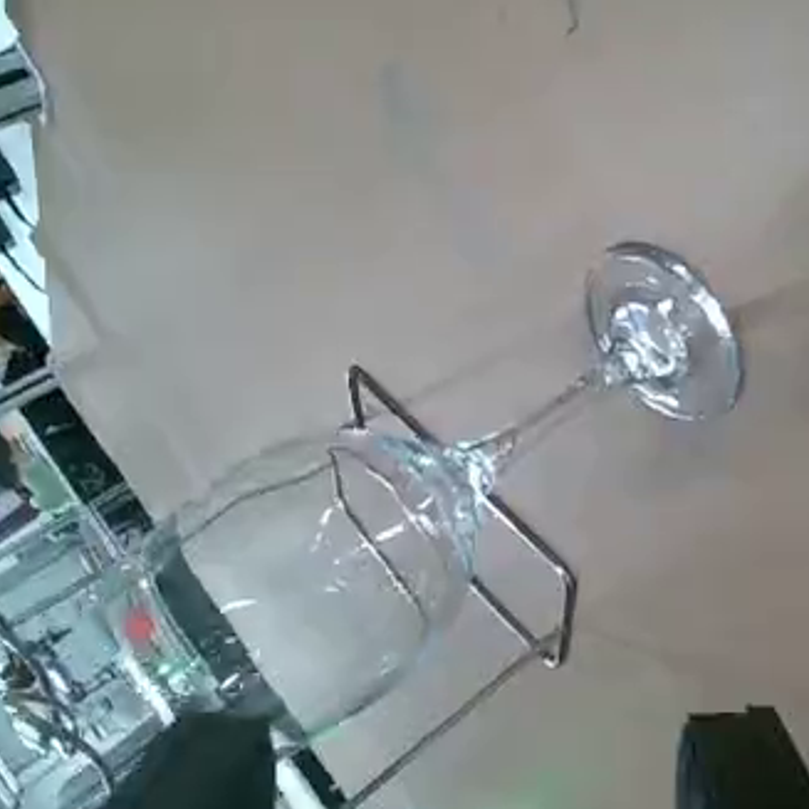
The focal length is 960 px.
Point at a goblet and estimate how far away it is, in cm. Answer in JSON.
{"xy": [330, 545], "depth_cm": 24.9}
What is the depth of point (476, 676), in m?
0.745
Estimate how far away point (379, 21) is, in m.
0.367
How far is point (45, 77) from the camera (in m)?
0.769
